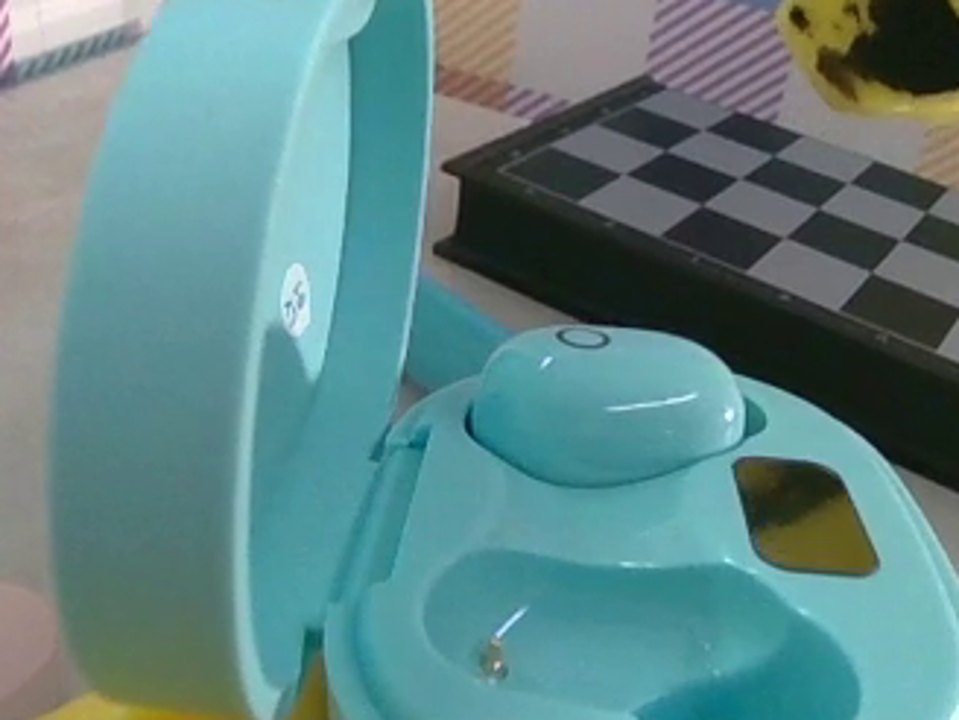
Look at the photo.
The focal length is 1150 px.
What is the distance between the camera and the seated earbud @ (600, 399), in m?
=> 0.082 meters, roughly.
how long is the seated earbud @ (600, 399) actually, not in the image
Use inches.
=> My estimate is 0.8 inches.
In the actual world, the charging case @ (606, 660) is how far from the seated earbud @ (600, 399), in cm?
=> Around 2.0 centimeters, point to point.
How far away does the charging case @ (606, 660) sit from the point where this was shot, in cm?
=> Estimated at 6.7 centimeters.
